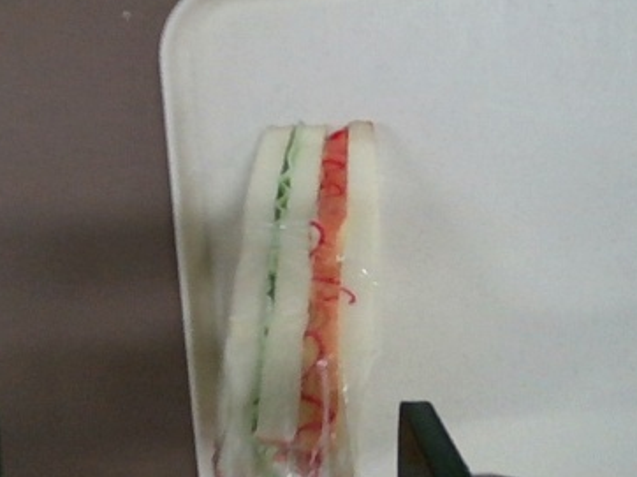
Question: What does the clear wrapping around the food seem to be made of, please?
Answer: Thin transparent plastic

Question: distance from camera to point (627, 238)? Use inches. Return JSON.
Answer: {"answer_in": 11.7}

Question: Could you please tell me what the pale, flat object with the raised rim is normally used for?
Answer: It is normally used for holding or carrying items such as food.

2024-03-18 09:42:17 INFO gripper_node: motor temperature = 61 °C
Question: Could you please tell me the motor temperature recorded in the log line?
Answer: 61 °C

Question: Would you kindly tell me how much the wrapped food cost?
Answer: I can't tell its price from the photo.

